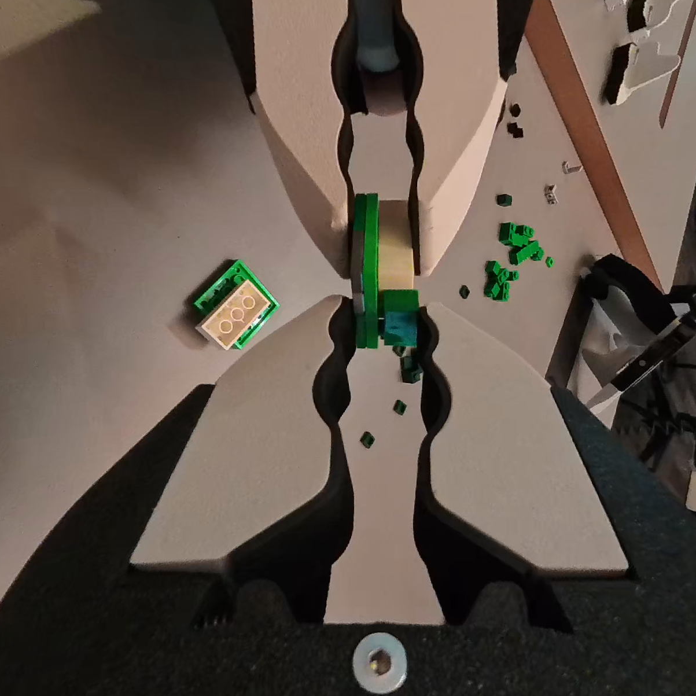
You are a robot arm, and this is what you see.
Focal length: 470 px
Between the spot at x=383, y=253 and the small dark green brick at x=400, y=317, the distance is 1.8 cm.
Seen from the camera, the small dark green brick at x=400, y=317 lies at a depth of 12.5 cm.
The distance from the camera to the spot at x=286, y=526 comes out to 6.8 cm.
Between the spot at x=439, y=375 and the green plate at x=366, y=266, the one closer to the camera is the spot at x=439, y=375.
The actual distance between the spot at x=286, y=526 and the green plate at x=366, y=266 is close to 6.9 cm.
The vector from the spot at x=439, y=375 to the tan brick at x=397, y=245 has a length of 4.7 cm.
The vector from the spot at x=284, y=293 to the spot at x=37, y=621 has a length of 20.9 cm.
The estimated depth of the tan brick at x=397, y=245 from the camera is 12.8 cm.
